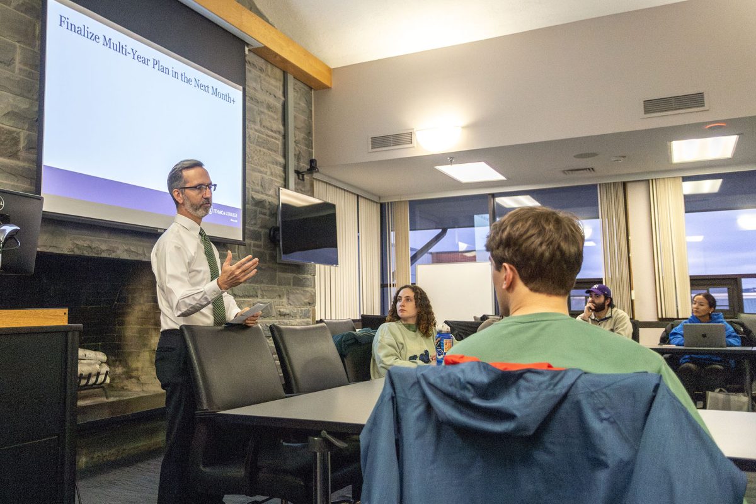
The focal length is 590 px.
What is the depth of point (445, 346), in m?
2.883
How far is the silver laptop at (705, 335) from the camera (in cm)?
457.8
